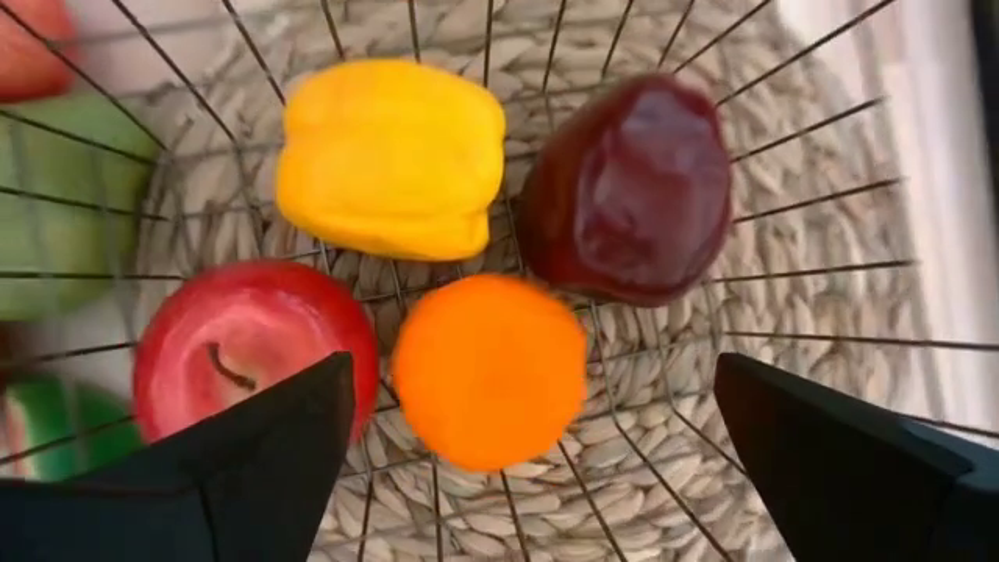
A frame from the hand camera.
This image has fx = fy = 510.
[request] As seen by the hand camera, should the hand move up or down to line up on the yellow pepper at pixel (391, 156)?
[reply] up
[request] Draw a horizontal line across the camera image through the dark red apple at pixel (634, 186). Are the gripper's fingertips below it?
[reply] yes
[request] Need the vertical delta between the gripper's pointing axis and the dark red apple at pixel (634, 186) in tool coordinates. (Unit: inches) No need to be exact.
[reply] up by 1 inch
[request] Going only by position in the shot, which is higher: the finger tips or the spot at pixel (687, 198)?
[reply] the spot at pixel (687, 198)
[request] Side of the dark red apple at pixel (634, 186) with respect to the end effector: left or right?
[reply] right
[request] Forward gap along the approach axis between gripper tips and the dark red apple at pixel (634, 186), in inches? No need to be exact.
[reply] 3 inches
